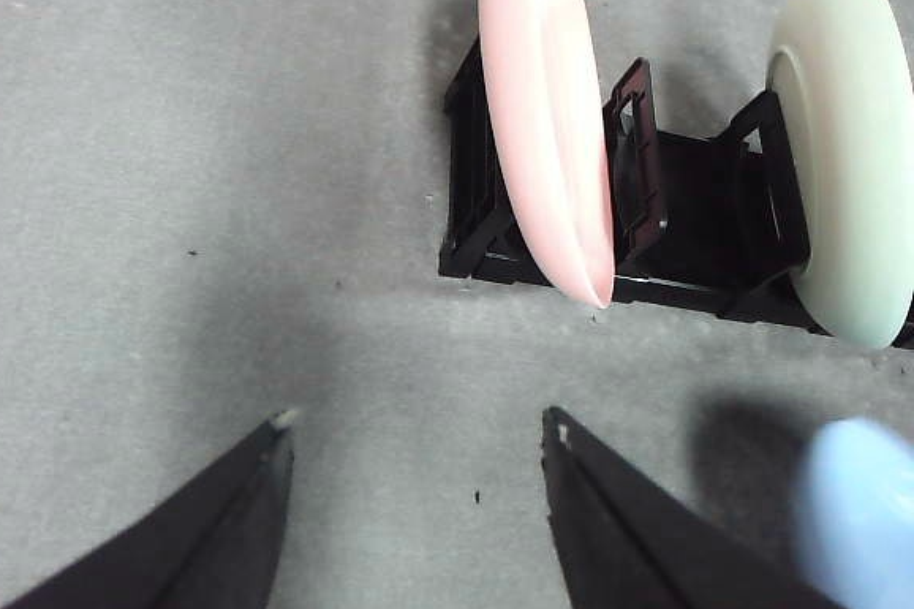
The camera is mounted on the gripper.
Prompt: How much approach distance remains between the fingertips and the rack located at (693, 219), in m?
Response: Something like 0.308 metres.

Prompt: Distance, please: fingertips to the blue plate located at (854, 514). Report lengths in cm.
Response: Something like 30.6 centimetres.

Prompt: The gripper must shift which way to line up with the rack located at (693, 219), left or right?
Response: From what I can see, right.

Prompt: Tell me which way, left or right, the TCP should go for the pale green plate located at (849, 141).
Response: For the pale green plate located at (849, 141), it's right.

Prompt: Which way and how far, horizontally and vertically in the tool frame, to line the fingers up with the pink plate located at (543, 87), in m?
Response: The in-plane displacement from the gripper axis to the pink plate located at (543, 87) amounts to 0.042 metres to the right and 0.040 metres up.

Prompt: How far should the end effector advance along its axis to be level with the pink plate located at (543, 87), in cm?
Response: 15.0 centimetres in the pointing direction.

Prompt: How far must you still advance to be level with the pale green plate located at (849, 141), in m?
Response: That'd be 0.189 metres.

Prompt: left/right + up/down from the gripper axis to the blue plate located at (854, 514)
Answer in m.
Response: The sideways and vertical offset from the gripper's axis to the blue plate located at (854, 514) is 0.202 metres to the right and 0.158 metres down.

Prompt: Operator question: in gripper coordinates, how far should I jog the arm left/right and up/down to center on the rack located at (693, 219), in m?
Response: Aligning the claw with the rack located at (693, 219) in the gripper frame takes 0.163 metres to the right and 0.057 metres down.

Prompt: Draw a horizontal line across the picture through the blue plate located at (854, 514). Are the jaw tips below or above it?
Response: The jaw tips appear above the blue plate located at (854, 514) in the picture.

